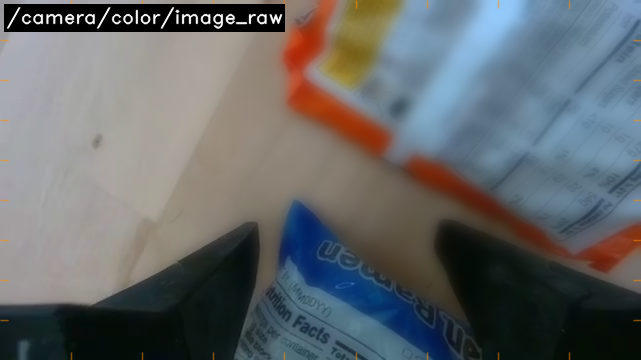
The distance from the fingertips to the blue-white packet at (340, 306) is 0.03 m.
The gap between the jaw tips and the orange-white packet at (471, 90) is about 0.06 m.
